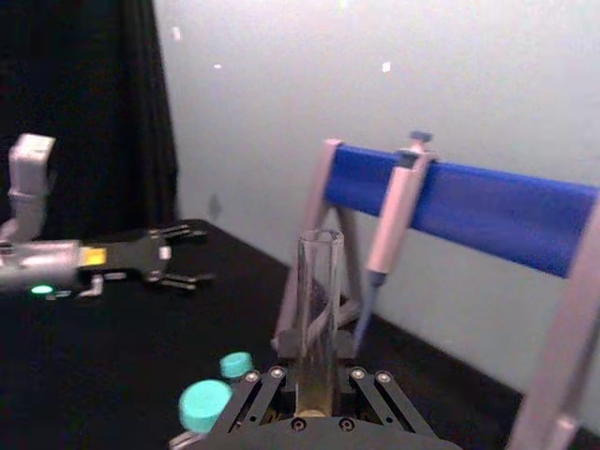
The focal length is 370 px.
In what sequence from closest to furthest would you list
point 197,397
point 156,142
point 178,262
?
point 197,397 < point 178,262 < point 156,142

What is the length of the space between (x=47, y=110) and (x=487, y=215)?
3.222ft

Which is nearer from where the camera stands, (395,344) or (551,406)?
(551,406)

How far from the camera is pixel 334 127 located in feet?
1.91

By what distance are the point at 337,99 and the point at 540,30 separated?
0.27 metres

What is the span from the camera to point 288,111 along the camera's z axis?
65.3 centimetres

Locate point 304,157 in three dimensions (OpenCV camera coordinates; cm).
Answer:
(1.2, -12.0, 64.7)

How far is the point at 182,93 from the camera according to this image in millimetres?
926

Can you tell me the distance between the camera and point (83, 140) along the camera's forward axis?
936mm

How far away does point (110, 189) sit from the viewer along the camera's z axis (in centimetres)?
100.9

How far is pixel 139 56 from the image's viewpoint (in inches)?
36.70

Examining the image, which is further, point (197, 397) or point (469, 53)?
point (469, 53)

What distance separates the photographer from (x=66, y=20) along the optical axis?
0.85 metres

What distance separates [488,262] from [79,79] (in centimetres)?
97.9

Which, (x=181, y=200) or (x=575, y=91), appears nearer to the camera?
(x=575, y=91)

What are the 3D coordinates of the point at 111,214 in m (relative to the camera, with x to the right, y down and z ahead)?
(-0.522, -0.031, 1.028)

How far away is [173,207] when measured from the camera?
3.572ft

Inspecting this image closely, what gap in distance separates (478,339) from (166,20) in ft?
3.16

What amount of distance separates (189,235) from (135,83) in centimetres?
66.3

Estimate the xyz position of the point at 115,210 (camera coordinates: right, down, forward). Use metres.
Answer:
(-0.511, -0.042, 1.033)

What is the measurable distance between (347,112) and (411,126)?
11.3 centimetres

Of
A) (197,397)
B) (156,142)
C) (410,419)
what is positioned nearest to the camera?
(410,419)

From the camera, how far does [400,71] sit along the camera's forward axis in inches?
18.63
